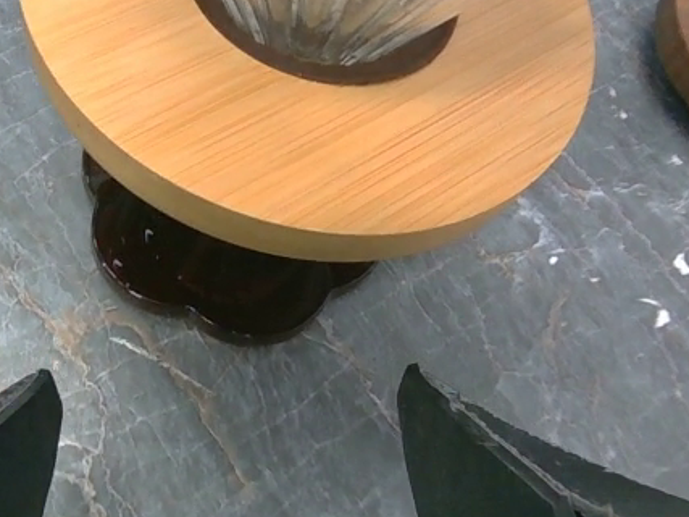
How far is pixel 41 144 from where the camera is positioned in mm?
215

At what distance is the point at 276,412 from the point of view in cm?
20.1

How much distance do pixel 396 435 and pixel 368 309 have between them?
1.59 inches

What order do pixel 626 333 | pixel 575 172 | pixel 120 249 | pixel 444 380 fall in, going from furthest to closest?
pixel 575 172 → pixel 626 333 → pixel 444 380 → pixel 120 249

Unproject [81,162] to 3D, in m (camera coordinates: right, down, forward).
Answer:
(-0.084, -0.031, 0.216)

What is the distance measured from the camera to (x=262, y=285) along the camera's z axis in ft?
0.688

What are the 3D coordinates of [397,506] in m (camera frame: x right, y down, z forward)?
(0.015, 0.071, 0.201)

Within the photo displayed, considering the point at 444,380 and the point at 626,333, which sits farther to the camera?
the point at 626,333

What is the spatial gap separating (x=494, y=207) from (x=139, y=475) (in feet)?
0.385

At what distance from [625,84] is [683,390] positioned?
12.6cm

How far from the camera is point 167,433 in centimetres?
18.9

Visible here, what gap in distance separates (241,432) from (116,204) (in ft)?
0.253

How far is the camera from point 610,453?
22.9cm

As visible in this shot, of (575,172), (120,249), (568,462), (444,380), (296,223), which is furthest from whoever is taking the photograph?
(575,172)

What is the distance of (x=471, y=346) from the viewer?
23.1cm

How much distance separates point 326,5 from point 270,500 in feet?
0.435

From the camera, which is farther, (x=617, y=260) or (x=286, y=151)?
(x=617, y=260)

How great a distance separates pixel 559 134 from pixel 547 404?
4.41 inches

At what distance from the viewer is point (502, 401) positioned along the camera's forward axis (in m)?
0.226

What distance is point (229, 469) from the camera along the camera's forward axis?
7.48 inches

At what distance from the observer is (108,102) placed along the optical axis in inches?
4.66

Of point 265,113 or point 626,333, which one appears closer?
point 265,113

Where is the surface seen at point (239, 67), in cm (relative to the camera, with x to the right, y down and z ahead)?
(-2.0, -3.5, 13.0)
